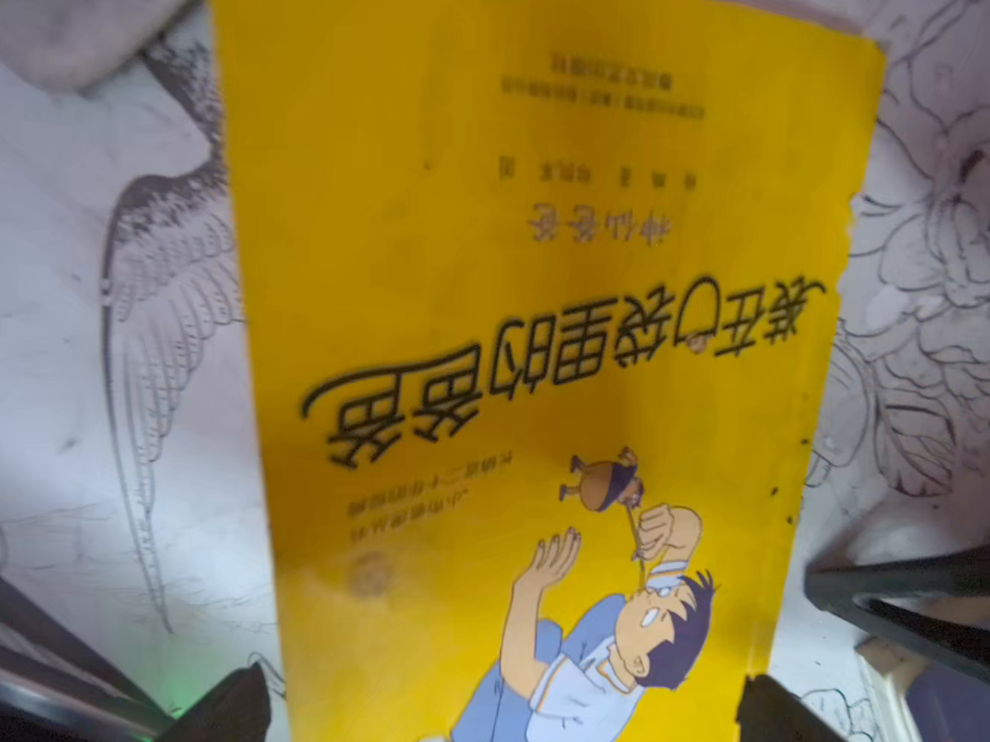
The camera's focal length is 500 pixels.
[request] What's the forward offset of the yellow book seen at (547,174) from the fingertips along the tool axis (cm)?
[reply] approx. 5.8 centimeters
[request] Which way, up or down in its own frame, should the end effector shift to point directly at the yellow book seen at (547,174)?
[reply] up
